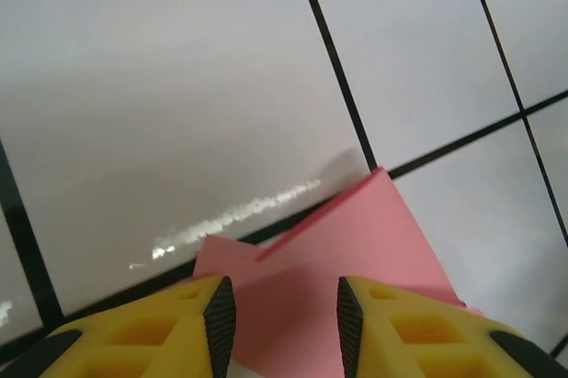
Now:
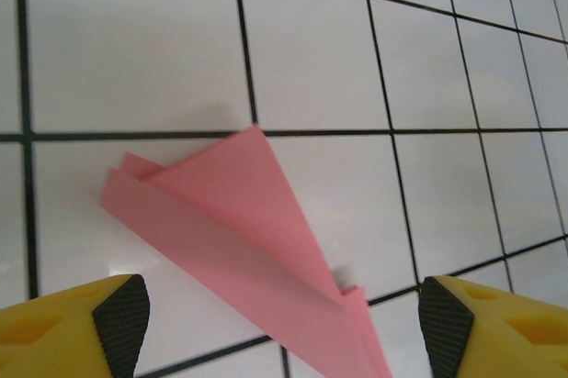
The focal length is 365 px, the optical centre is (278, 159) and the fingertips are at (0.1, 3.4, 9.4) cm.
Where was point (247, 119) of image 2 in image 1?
[365, 165]
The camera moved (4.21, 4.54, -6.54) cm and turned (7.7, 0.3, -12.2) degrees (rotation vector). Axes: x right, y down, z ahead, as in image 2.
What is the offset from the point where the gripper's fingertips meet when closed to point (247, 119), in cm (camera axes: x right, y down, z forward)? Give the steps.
Match in image 1: (365, 165)
Lens distortion: small
Without the rotation = (365, 165) rotated by (-7.7, -0.3, 12.2) degrees = (356, 232)
Disparity in y = 232 - 119 = 113 px
Pixels from centre = 232 - 159 = 73 px
Depth = (focal length × move down - pixels from centre × move ahead) / disparity = (365 × 4.54 - 73 × (-6.54)) / 113 = (1657.1 - (-477.42)) / 113 = 2134.52 / 113 = 18.9 cm
Right of the camera = (x - centre x) × depth / focal length = (247 - 278) × 18.9 / 365 = -1.6 cm
Down from the camera = (y - centre y) × depth / focal length = (119 - 159) × 18.9 / 365 = -2.1 cm
Offset = (right, down, depth) - fingertips = (-1.6, -2.1, 18.9) - (0.1, 3.4, 9.4) = (-1.7, -5.5, 9.5) cm
Between the fingers? no
